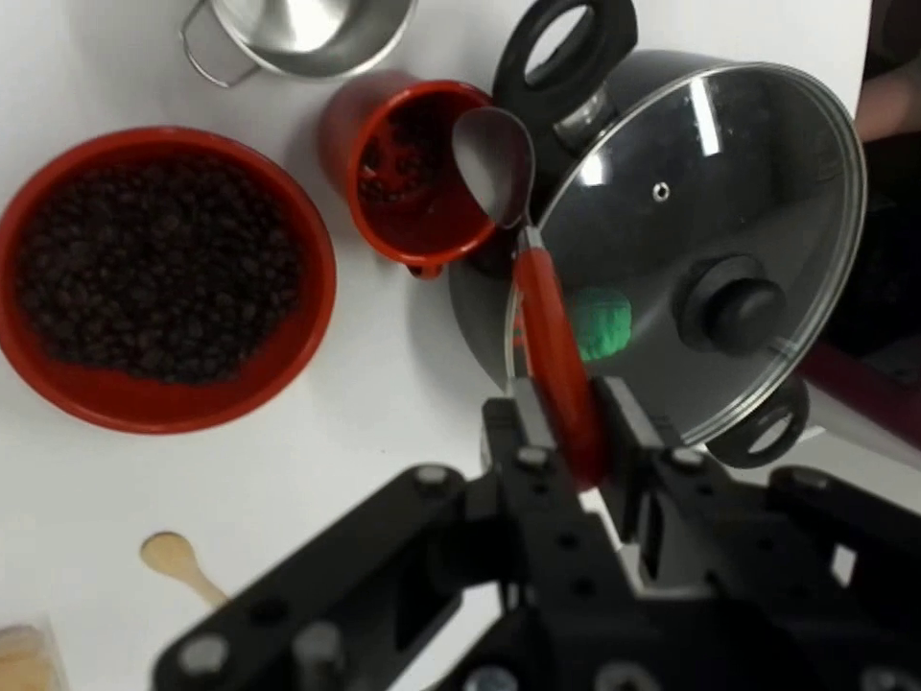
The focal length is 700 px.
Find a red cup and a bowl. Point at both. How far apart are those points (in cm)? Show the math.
Red cup: at (398, 150), depth: about 38.7 cm
Bowl: at (116, 401), depth: about 36.2 cm
Offset in the image plane: about 19.8 cm
Depth offset = 38.7 - 36.2 = 2.5 cm
Distance = sqrt(offset in the image plane^2 + depth offset^2) = sqrt(19.8^2 + 2.5^2) = 20.0 cm
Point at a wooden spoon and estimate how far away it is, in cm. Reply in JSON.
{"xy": [168, 555], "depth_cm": 47.8}
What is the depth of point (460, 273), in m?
0.419
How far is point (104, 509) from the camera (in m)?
0.447
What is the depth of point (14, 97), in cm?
32.8
